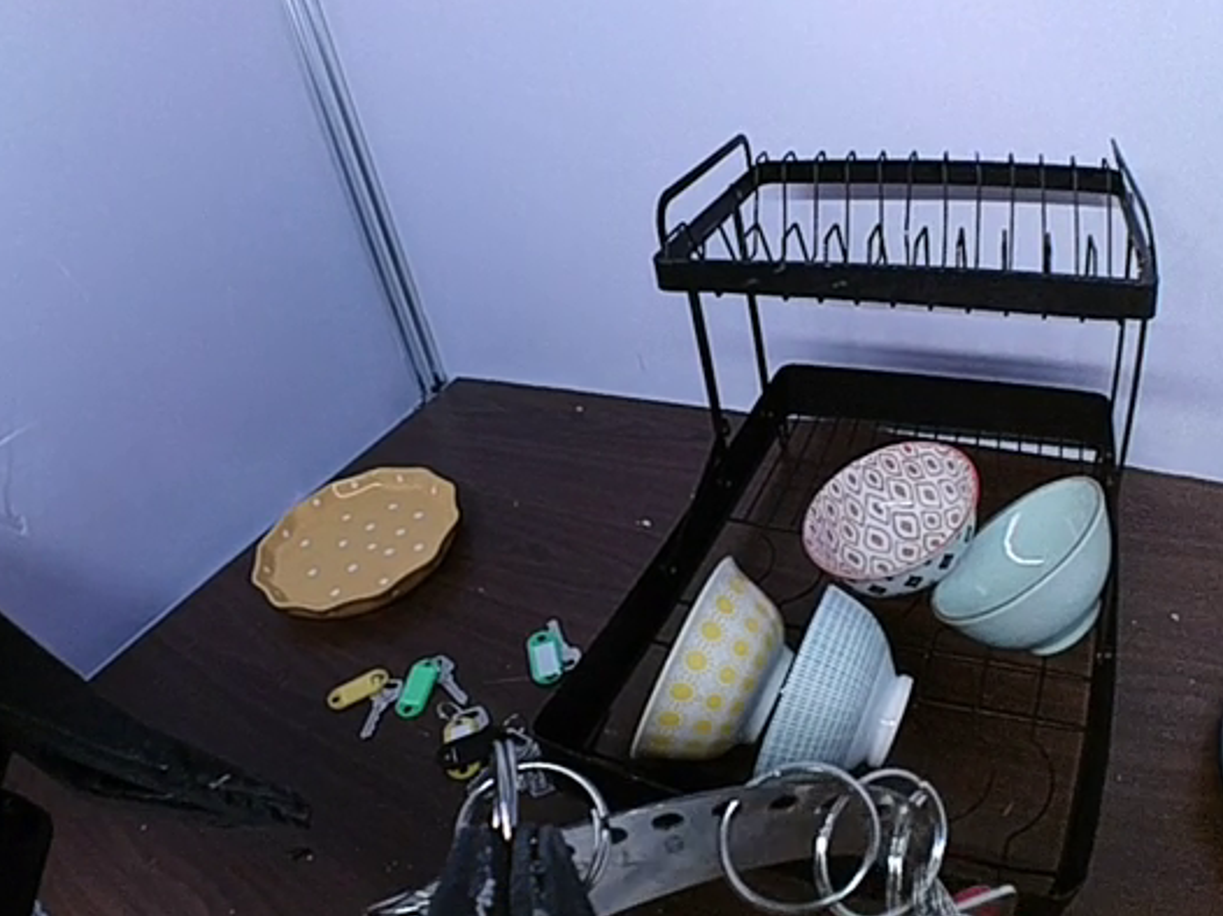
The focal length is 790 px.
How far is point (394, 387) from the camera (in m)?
0.976
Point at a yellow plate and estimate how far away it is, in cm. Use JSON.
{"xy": [373, 533], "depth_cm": 70.1}
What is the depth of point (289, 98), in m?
0.797
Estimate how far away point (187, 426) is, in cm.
76.9
